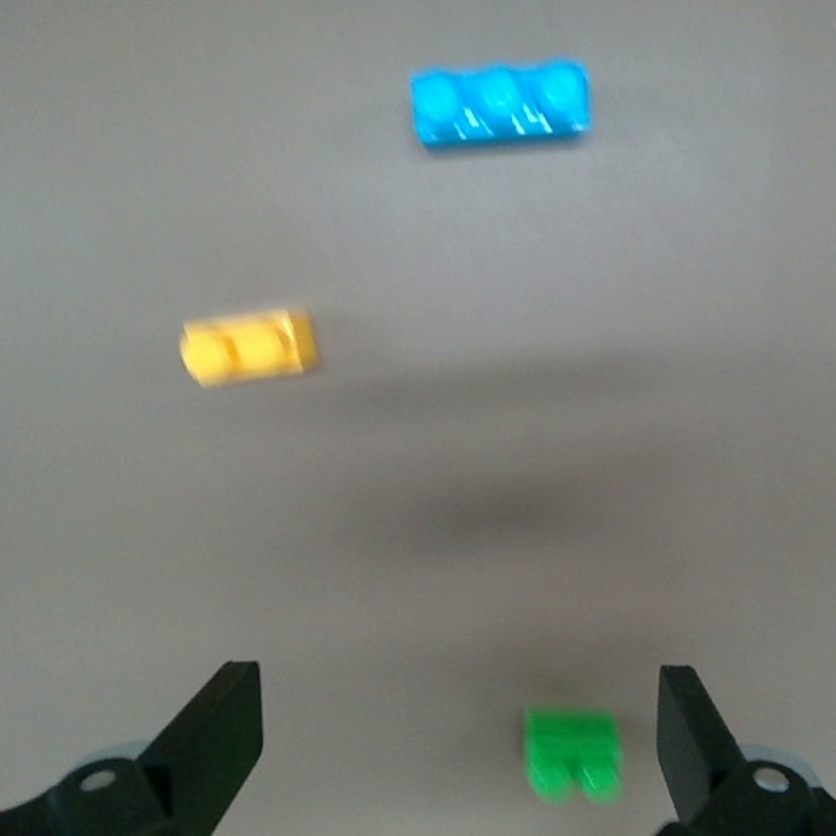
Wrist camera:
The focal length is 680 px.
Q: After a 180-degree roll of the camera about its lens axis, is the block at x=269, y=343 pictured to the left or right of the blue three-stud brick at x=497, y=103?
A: right
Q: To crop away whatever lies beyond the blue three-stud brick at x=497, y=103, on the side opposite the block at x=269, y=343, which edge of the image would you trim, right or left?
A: right
